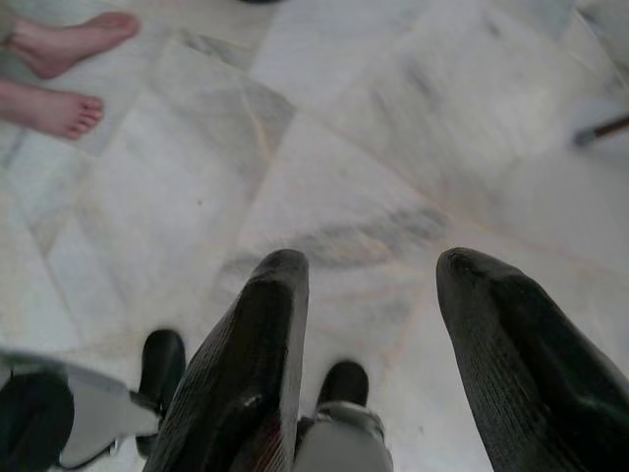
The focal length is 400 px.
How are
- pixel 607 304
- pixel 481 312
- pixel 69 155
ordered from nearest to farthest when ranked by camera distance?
1. pixel 481 312
2. pixel 607 304
3. pixel 69 155

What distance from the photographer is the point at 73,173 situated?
757 millimetres

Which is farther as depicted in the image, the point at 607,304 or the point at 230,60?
the point at 230,60

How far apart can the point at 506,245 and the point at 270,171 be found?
0.41 m

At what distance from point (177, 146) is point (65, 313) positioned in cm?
35.3

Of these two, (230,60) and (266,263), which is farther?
(230,60)

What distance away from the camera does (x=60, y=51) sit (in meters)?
0.80

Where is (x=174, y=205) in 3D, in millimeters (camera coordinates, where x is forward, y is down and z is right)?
(716, -45, -246)

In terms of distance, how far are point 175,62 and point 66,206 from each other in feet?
1.15

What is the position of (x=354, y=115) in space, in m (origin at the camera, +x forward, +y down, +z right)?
(0.710, -0.204, 0.075)

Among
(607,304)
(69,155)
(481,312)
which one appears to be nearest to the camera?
(481,312)

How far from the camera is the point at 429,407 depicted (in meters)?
0.60

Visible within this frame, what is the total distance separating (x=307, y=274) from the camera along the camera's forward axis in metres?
0.10

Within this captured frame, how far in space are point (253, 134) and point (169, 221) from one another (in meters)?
0.22

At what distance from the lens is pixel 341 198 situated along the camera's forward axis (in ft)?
2.23

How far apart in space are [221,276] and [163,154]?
25.8 cm

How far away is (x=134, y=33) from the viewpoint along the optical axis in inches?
32.79

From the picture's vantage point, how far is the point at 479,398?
0.254 feet

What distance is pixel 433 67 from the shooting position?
716mm

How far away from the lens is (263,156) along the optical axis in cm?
71.3

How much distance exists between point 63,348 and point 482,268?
781 mm

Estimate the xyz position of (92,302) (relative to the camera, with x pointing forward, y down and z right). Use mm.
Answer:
(693, 125, -381)
